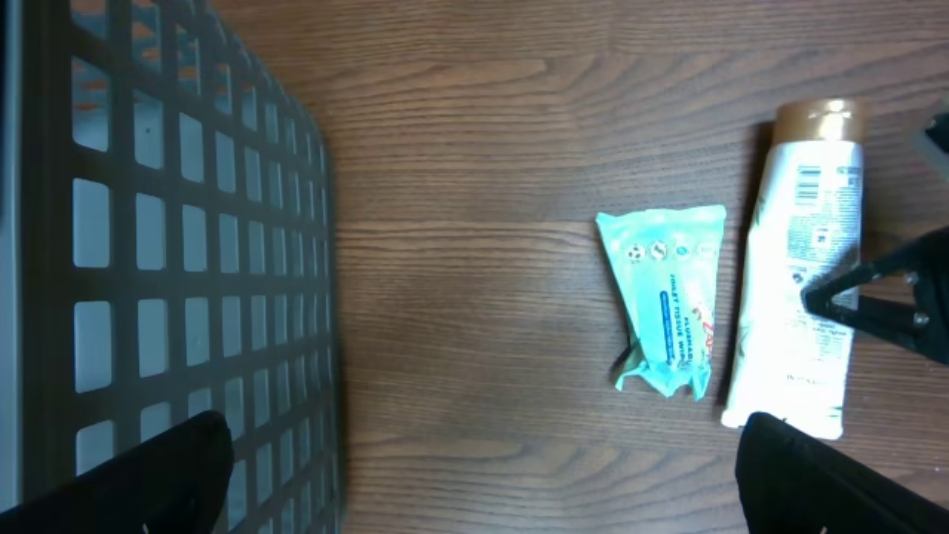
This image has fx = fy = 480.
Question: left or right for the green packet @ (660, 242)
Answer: right

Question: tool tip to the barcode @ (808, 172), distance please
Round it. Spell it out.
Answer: thirty centimetres

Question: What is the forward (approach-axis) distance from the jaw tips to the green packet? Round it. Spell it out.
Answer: twenty-three centimetres

